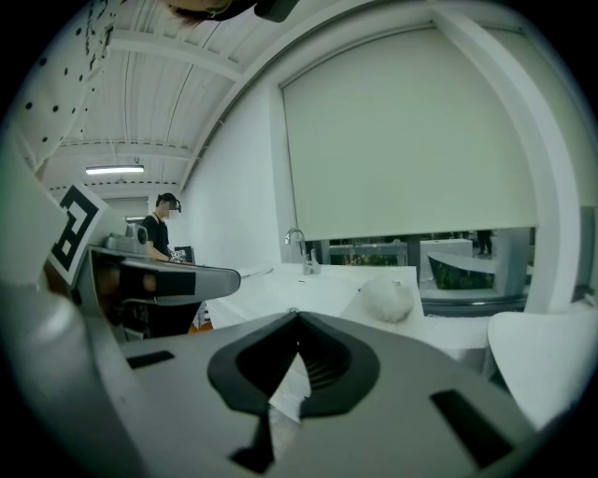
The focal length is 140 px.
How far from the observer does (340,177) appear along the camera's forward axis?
0.795 meters

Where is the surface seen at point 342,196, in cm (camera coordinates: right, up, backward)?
(24.6, 27.6, -80.7)

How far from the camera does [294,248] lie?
105.2 cm

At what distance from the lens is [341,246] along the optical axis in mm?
1315

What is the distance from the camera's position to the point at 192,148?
1.861 metres

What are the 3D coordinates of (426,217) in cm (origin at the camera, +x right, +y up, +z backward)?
(60.9, 12.0, -55.0)

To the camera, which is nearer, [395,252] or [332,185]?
[332,185]

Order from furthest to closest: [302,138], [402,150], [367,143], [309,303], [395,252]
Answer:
[395,252], [302,138], [367,143], [402,150], [309,303]

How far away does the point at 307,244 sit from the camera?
44.28 inches

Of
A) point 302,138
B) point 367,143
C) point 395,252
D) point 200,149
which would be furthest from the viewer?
point 200,149

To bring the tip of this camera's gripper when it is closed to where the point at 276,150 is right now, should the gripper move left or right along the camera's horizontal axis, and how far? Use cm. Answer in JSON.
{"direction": "left", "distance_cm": 17.9}

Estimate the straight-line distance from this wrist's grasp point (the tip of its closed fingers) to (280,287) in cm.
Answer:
57.5

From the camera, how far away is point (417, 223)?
0.581 meters

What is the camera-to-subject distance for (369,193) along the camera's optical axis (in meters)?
0.709

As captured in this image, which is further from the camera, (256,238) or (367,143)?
(256,238)

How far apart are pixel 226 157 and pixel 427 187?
1.785m

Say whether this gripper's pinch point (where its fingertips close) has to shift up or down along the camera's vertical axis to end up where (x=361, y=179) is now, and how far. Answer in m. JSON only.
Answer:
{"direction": "up", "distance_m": 0.408}

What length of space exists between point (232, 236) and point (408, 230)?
1.438 metres

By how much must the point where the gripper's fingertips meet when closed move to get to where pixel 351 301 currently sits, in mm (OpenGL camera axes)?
(171, -138, -319)

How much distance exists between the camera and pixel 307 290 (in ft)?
1.905

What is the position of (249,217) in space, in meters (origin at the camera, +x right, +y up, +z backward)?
(-0.432, 0.210, -1.116)

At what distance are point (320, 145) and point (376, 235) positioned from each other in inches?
27.06

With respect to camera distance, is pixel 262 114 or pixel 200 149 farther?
pixel 200 149

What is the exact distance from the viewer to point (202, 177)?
6.217 feet

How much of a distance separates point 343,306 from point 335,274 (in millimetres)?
267

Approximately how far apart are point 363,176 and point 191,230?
10.800ft

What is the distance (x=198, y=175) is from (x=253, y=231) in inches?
80.90
